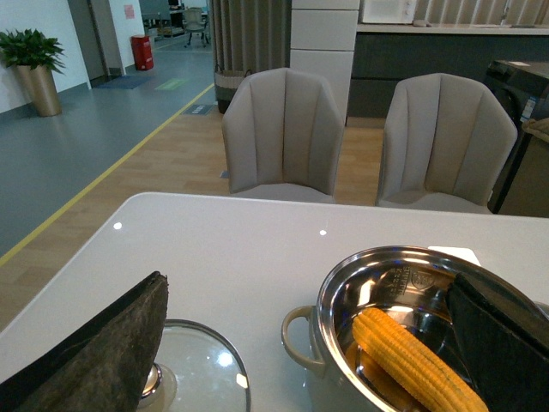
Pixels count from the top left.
the pot at <321, 360> vertical displacement from gripper boresight, wrist camera (cm; count up as positive): -21.9
the lid at <209, 374> relative to gripper (cm; positive means right and up and forward): (-9.2, -33.6, 20.2)
the pot at <321, 360> forward offset from the fingertips along the gripper's axis (cm): 13.5
the pot at <321, 360> left-right relation to gripper: right
